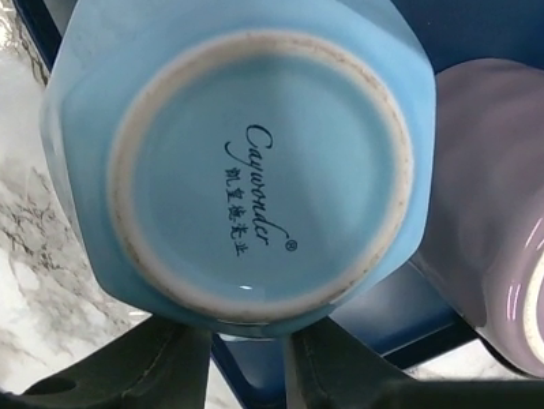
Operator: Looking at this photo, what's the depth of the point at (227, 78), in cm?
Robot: about 7.4 cm
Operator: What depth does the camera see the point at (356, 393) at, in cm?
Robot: about 7.0 cm
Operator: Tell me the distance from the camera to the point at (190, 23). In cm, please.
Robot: about 7.1 cm
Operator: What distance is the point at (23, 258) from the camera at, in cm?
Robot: about 19.7 cm
